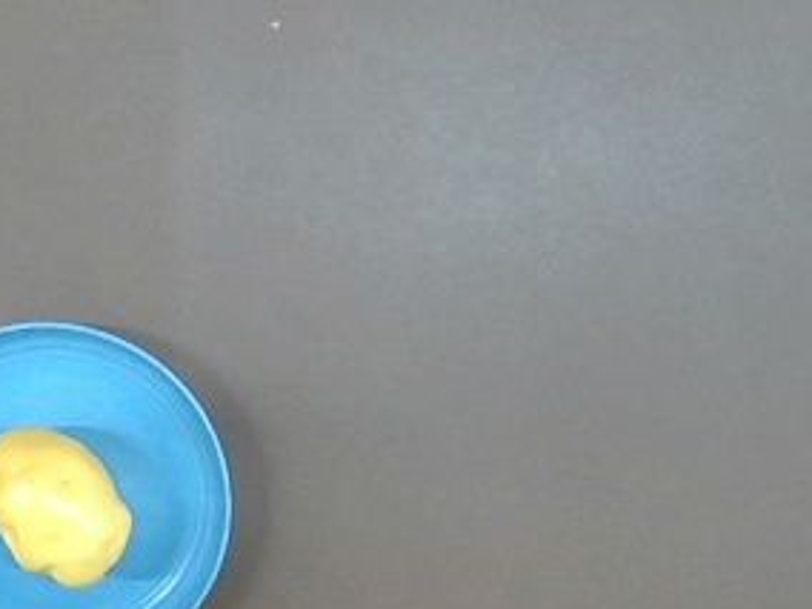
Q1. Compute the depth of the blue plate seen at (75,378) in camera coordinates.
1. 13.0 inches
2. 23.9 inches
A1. 2

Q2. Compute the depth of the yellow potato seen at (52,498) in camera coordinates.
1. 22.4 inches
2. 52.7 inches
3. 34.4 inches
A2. 1

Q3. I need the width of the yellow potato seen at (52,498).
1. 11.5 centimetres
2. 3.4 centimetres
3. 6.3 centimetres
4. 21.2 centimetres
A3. 3

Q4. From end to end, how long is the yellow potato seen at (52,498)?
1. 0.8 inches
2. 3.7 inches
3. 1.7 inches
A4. 2

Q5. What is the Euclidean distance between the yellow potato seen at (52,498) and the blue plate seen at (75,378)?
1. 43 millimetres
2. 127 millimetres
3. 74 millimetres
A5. 3

